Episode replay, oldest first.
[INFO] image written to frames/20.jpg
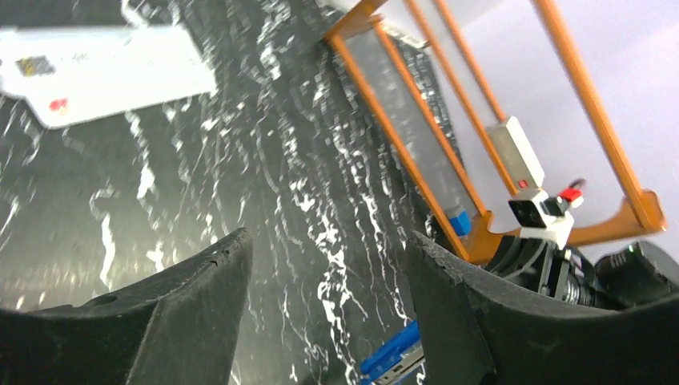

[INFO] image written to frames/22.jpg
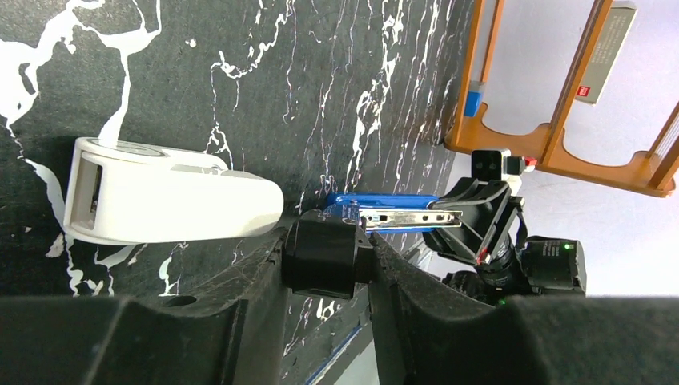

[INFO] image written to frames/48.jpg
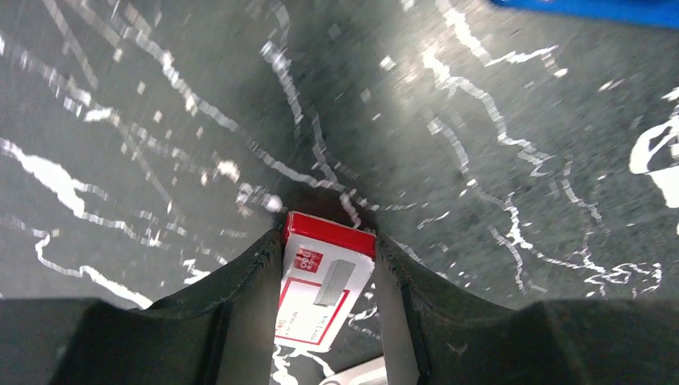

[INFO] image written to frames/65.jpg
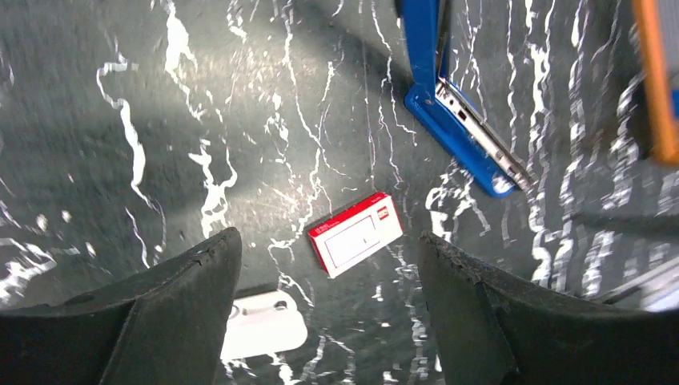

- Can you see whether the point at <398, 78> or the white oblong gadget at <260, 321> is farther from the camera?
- the point at <398, 78>
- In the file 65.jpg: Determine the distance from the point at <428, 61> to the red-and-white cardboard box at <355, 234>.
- 129 mm
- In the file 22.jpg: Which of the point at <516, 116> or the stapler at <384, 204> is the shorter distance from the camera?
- the stapler at <384, 204>
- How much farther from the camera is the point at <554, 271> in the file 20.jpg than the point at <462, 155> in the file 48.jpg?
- 238 mm
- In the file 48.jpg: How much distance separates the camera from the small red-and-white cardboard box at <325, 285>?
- 145 mm
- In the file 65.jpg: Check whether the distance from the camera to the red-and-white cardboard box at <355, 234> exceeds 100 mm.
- yes
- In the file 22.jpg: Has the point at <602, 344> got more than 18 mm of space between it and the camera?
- yes
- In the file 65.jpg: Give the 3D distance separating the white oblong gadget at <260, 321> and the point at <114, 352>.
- 177 mm
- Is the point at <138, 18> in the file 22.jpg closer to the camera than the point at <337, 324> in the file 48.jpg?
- yes
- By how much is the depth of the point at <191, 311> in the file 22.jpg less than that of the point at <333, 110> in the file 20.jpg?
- 488 mm
